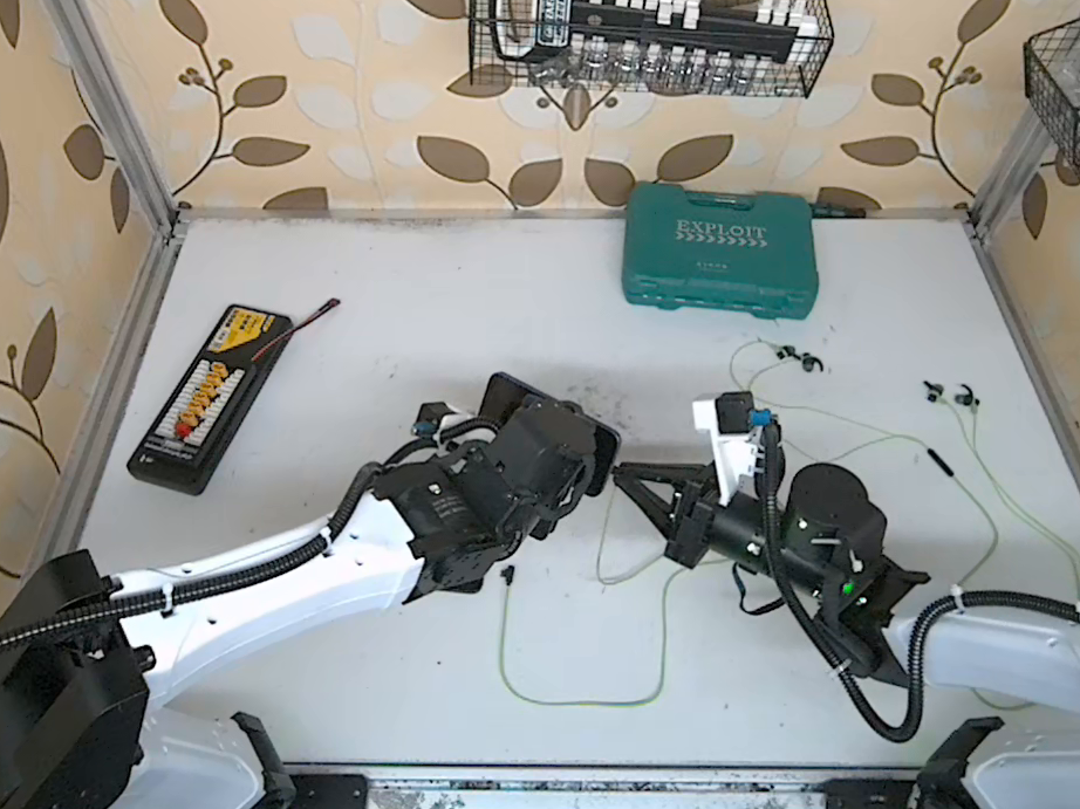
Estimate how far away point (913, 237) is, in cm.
121.0
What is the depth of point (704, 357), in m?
1.09
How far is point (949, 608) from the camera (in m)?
0.59
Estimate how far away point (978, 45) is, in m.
1.05
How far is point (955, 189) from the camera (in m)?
1.24
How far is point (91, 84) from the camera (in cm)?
107.5
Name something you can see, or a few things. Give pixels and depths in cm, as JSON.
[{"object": "black socket holder rail", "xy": [624, 27], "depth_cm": 84.8}, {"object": "black yellow battery pack", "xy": [189, 440], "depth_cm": 95.7}, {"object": "green plastic tool case", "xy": [758, 255], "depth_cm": 112.7}]
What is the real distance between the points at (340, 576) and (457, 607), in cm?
39.9
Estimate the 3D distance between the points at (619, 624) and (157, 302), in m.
0.72
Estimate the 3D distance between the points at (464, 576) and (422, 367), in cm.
49.6
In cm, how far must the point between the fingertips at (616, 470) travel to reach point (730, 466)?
11.4
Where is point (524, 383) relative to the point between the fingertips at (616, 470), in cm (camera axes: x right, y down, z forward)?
-8.6, -7.7, 3.7
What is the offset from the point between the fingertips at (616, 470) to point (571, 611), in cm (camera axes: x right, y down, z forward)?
-3.8, 16.0, 7.8
